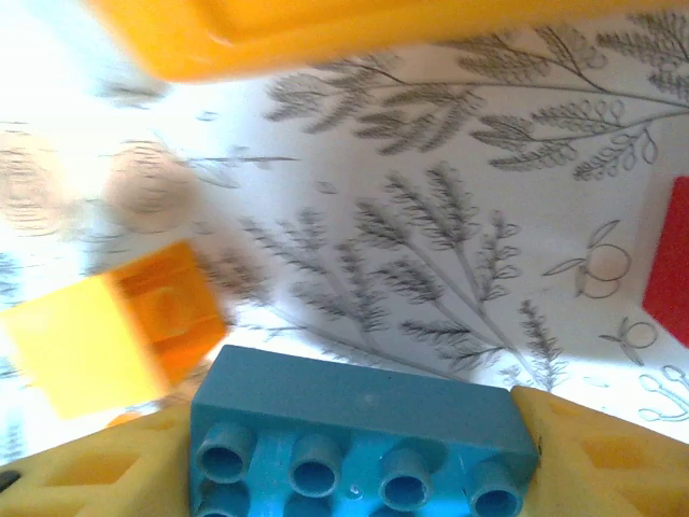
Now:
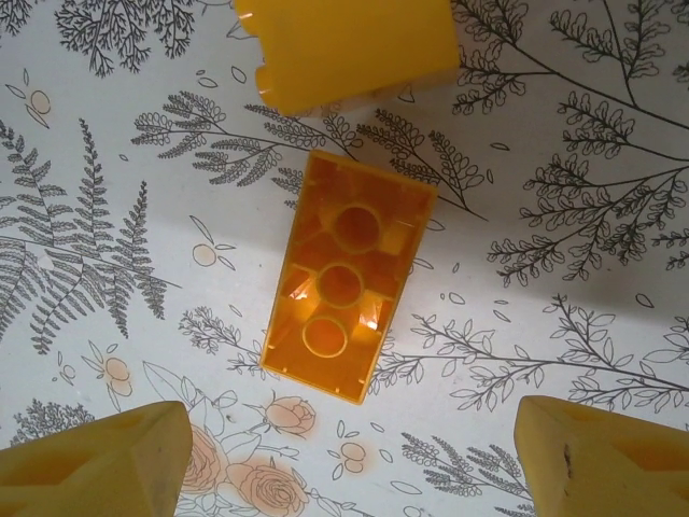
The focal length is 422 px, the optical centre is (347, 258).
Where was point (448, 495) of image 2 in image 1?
out of view
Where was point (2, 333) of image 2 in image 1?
out of view
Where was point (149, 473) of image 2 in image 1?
on the gripper
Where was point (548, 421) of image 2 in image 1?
on the gripper
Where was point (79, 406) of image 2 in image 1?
out of view
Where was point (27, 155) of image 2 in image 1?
out of view
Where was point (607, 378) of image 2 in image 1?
out of view
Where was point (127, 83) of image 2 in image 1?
out of view
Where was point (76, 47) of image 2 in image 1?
out of view
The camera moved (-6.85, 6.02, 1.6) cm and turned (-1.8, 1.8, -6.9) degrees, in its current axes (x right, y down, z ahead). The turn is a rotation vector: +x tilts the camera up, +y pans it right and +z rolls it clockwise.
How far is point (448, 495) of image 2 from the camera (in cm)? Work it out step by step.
Match in image 1: out of view, so can't triangulate
Depth ≈ 14.8 cm
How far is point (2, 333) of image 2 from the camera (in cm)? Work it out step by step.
Match in image 1: out of view, so can't triangulate
Depth ≈ 17.4 cm
